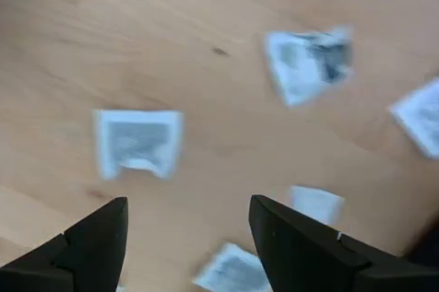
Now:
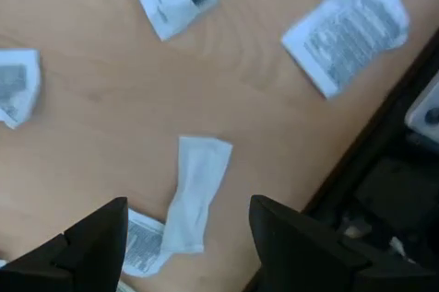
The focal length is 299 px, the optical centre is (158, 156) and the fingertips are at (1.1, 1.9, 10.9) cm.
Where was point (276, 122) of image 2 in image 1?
[379, 178]
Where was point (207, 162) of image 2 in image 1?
[313, 209]
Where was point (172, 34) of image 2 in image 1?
[300, 104]
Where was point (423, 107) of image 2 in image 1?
out of view
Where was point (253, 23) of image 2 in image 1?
[368, 96]
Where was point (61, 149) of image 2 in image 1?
[189, 194]
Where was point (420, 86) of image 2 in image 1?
out of view
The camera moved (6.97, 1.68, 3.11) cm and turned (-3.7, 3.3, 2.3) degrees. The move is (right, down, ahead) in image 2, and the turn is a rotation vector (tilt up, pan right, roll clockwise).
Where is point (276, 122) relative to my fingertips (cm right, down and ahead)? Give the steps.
In image 1: (379, 178)
Lens distortion: small
Without the rotation = (379, 178) rotated by (3.7, -3.3, -2.3) degrees = (353, 150)
Disparity in x = 353 - 276 = 77 px
Pixels from centre = 353 - 158 = 195 px
Depth = (focal length * move right - pixels from centre * move ahead) / disparity = (299 * 6.97 - 195 * 3.11) / 77 = (2084.03 - 606.45) / 77 = 1477.58 / 77 = 19.2 cm
Right of the camera = (x - centre x) * depth / focal length = (276 - 158) * 19.2 / 299 = 7.6 cm
Down from the camera = (y - centre y) * depth / focal length = (122 - 156) * 19.2 / 299 = -2.2 cm
From the fingertips = (right, down, depth) - fingertips = (7.6, -2.2, 19.2) - (1.1, 1.9, 10.9) = (6.5, -4.1, 8.3) cm
Between the fingers? no
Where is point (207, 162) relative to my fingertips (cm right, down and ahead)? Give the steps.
In image 1: (313, 209)
Lens distortion: small
Without the rotation = (313, 209) rotated by (3.7, -3.3, -2.3) degrees = (292, 182)
Disparity in x = 292 - 207 = 85 px
Pixels from centre = 292 - 158 = 134 px
Depth = (focal length * move right - pixels from centre * move ahead) / disparity = (299 * 6.97 - 134 * 3.11) / 85 = (2084.03 - 416.74) / 85 = 1667.29 / 85 = 19.6 cm
Right of the camera = (x - centre x) * depth / focal length = (207 - 158) * 19.6 / 299 = 3.2 cm
Down from the camera = (y - centre y) * depth / focal length = (162 - 156) * 19.6 / 299 = 0.4 cm
From the fingertips = (right, down, depth) - fingertips = (3.2, 0.4, 19.6) - (1.1, 1.9, 10.9) = (2.1, -1.5, 8.7) cm
Between the fingers? no
